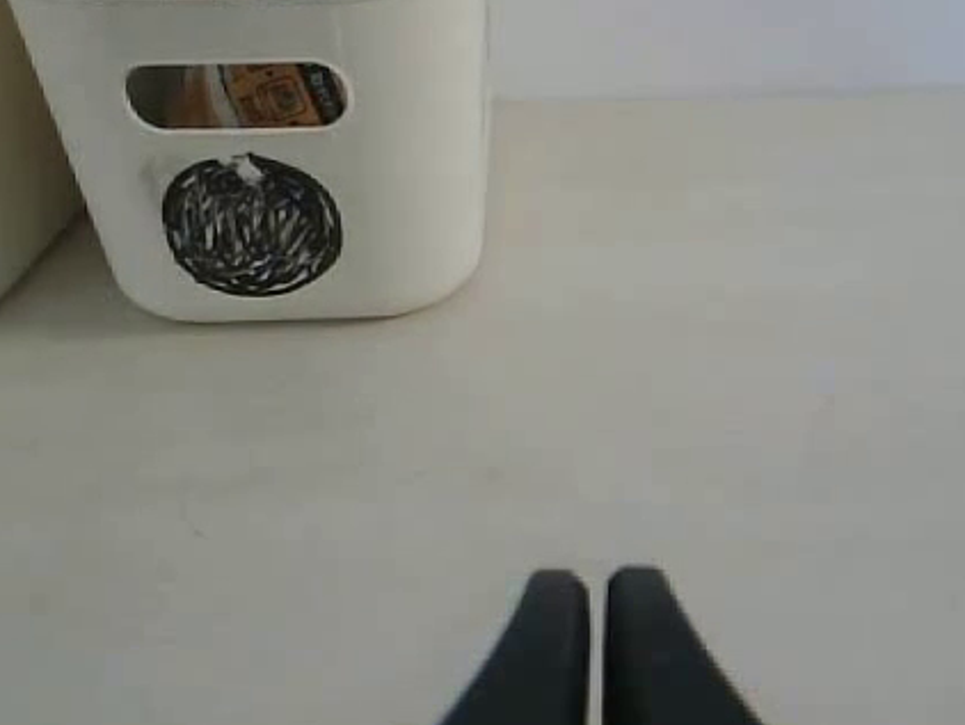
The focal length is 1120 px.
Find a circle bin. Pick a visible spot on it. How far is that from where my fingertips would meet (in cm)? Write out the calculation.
Where the fingertips would meet: pixel (606, 644), depth ≈ 12.0 cm
Circle bin: pixel (373, 197), depth ≈ 43.9 cm
Ahead = object depth − fingertip depth = 43.9 − 12.0 = 31.9 cm
Right of the fingertips ≈ -9.2 cm
Down from the fingertips ≈ -8.9 cm
Total distance = √(ahead² + right² + down²) = √(31.9² + (-9.2)² + (-8.9)²) = 34.4 cm
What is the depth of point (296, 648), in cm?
34.0
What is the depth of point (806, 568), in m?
0.365
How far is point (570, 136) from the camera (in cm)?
63.5
